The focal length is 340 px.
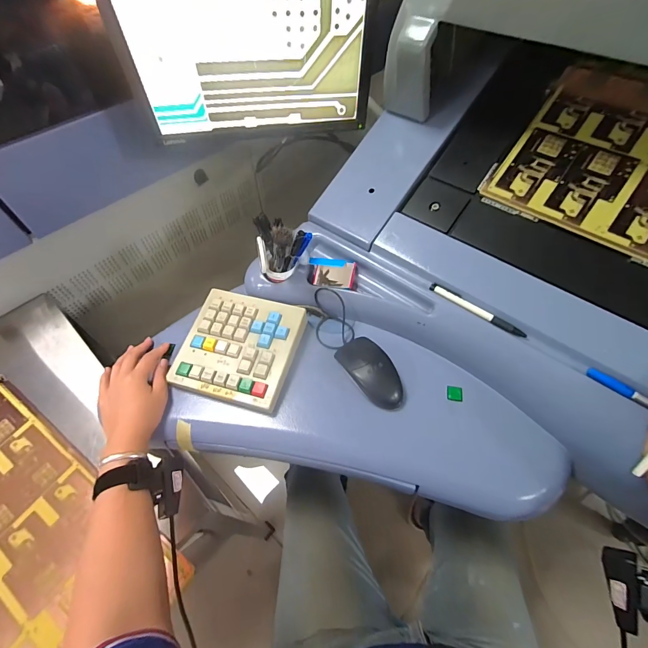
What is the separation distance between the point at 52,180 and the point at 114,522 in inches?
23.78

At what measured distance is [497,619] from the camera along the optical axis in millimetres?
509

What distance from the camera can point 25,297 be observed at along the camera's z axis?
0.754 m

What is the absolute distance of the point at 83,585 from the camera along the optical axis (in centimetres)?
31.7

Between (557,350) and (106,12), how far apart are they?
0.719m

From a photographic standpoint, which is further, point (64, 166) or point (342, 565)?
point (64, 166)

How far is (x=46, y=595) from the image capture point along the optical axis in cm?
44.5

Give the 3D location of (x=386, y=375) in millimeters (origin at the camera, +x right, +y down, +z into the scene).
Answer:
(84, 69, 461)

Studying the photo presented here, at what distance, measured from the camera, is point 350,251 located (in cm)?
53.3

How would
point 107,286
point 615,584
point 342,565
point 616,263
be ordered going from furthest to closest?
point 107,286 → point 342,565 → point 616,263 → point 615,584

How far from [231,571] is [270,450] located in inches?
28.41

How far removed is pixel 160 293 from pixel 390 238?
0.727 metres

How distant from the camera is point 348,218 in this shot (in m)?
0.549

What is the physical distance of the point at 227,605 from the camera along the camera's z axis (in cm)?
92.6

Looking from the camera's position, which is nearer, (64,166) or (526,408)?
(526,408)

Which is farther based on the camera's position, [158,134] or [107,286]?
[107,286]

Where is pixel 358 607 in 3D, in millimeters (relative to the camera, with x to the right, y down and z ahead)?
(52, 429, 521)

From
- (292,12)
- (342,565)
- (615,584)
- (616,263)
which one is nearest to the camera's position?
(615,584)

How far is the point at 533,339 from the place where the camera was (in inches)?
17.03

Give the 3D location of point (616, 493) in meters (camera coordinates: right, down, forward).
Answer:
(0.341, 0.198, 0.402)

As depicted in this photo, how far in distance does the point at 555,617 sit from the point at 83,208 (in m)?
1.525

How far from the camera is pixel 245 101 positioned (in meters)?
0.571

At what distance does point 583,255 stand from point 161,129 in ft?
2.173
